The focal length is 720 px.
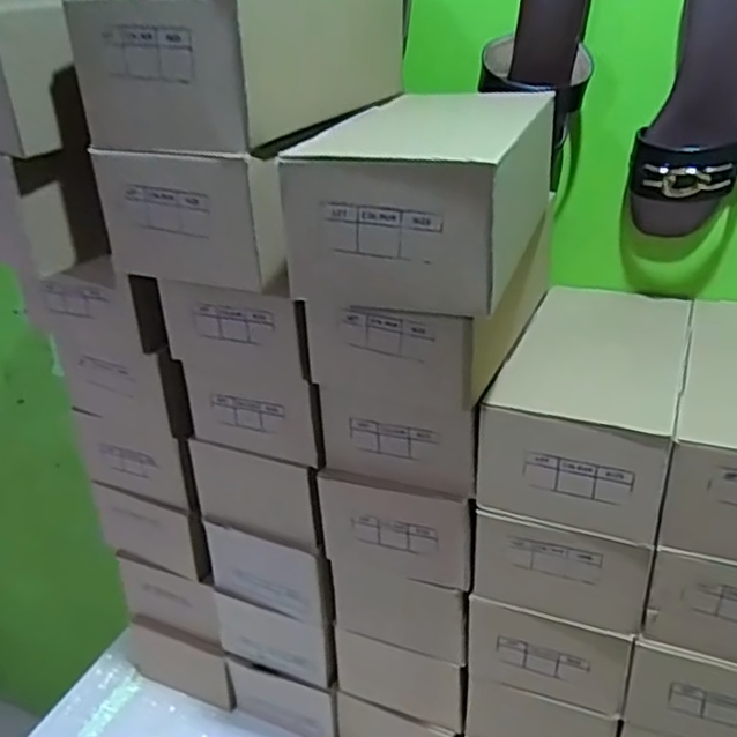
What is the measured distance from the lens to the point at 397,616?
70.1cm

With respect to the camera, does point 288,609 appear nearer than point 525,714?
No

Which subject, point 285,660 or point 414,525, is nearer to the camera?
point 414,525

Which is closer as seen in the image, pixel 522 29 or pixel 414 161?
pixel 414 161

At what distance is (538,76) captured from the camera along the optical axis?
680 millimetres

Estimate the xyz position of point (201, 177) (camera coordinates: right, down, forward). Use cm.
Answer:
(-11.4, -13.1, 49.1)

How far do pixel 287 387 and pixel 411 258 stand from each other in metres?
0.217

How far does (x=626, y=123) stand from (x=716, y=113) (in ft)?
0.251

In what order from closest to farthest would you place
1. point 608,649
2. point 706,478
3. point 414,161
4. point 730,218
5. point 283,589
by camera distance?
point 414,161 → point 706,478 → point 608,649 → point 730,218 → point 283,589

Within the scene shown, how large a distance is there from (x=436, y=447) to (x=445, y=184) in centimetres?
24.5

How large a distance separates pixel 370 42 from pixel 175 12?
223 mm

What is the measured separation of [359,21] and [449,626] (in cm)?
54.3

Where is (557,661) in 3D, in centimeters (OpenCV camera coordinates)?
(16.9, 26.2, 64.3)

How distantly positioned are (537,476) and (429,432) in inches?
3.64

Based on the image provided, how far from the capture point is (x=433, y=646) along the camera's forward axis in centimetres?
69.8

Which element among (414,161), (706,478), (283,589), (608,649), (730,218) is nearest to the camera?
(414,161)

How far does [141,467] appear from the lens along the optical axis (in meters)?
0.764

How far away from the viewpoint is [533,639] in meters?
0.645

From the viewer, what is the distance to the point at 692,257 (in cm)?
71.8

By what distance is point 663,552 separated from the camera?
21.95 inches

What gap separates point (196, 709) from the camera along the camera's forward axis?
87.9cm

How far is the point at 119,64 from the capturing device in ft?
1.582

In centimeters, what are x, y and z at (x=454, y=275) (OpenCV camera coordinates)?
(5.3, -5.8, 44.7)
